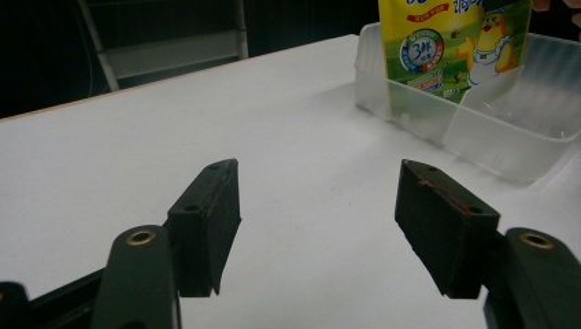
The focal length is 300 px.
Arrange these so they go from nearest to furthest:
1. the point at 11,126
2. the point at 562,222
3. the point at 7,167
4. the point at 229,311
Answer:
1. the point at 229,311
2. the point at 562,222
3. the point at 7,167
4. the point at 11,126

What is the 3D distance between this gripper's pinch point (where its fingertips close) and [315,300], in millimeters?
103

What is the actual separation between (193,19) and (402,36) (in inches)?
61.61

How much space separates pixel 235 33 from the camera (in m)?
1.739

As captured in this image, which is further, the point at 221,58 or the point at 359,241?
the point at 221,58

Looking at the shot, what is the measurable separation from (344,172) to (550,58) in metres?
0.261

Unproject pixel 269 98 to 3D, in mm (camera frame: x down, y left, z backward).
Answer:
(-90, 29, -402)

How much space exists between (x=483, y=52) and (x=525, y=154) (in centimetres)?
12.4

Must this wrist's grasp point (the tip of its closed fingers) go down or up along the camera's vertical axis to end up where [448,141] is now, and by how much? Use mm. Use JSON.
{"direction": "up", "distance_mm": 30}

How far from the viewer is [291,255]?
0.681 ft

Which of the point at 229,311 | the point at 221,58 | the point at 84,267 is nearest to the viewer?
the point at 229,311

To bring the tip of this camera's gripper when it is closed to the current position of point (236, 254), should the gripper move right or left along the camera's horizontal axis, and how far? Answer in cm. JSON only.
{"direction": "left", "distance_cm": 4.8}

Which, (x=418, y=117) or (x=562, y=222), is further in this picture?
(x=418, y=117)

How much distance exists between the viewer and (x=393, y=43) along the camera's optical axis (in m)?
0.297

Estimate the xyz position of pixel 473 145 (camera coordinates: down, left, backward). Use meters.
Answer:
(-0.018, -0.170, -0.275)

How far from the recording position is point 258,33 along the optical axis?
180.1cm

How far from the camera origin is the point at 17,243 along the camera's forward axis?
0.703 feet

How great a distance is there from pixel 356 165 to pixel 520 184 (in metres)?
0.147

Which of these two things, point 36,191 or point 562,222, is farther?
point 36,191

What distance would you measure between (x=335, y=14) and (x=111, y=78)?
1.162 m

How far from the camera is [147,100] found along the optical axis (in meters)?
0.393

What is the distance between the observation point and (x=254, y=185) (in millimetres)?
265

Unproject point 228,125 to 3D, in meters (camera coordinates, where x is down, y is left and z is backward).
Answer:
(-0.046, 0.072, -0.344)

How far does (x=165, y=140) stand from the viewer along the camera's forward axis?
0.320 m

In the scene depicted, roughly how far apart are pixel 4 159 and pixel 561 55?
0.577m

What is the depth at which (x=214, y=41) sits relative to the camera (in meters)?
1.695

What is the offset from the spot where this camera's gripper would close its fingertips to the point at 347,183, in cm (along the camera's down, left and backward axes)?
(0.9, -4.1, -15.4)
